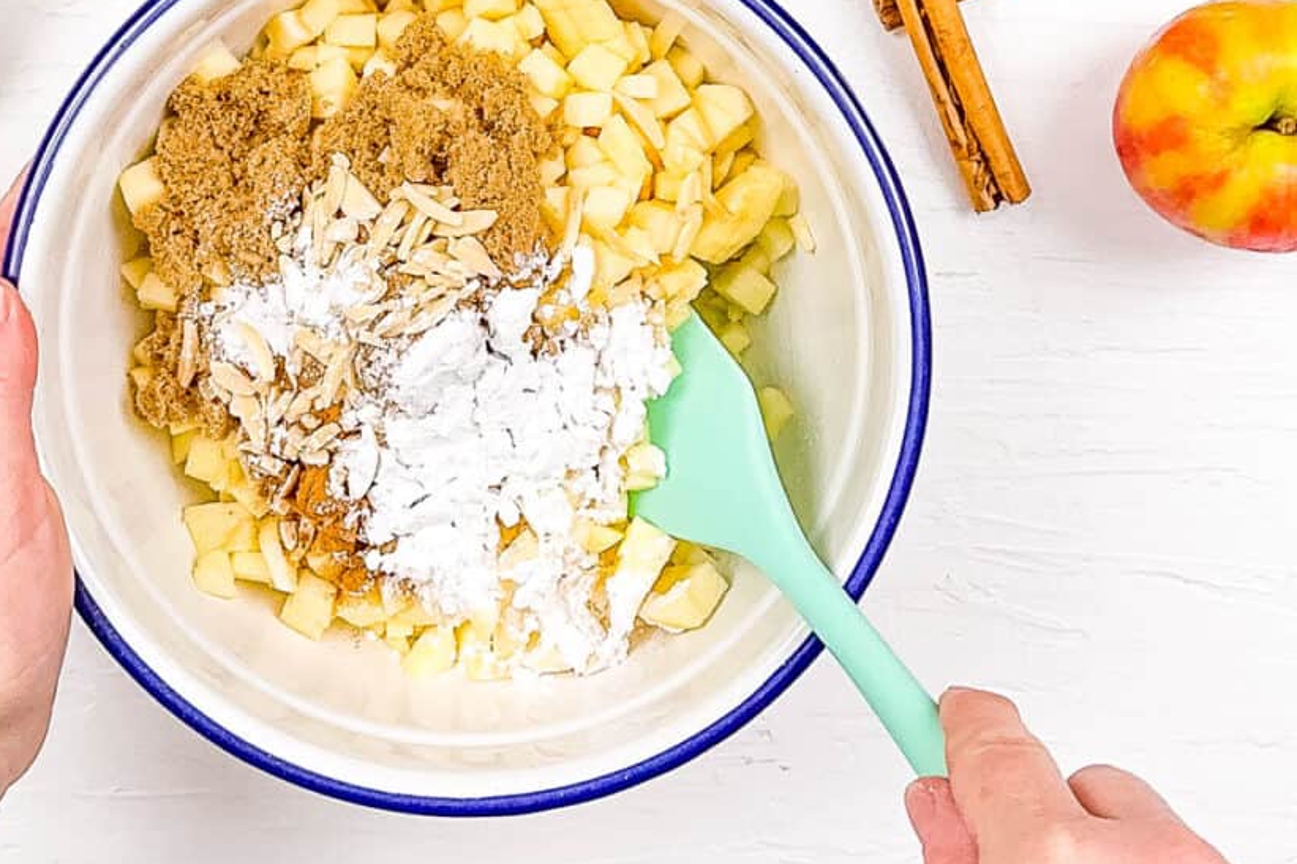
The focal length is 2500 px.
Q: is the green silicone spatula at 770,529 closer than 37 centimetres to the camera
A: no
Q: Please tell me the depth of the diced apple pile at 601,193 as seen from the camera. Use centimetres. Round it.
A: Its depth is about 66 centimetres.
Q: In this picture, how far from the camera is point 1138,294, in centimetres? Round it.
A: About 72 centimetres from the camera.
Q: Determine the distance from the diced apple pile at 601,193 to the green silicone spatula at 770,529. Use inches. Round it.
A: Somewhere around 4 inches.
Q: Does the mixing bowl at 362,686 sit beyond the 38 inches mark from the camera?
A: no
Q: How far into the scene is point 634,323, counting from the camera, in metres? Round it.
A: The camera is 0.67 metres from point 634,323.
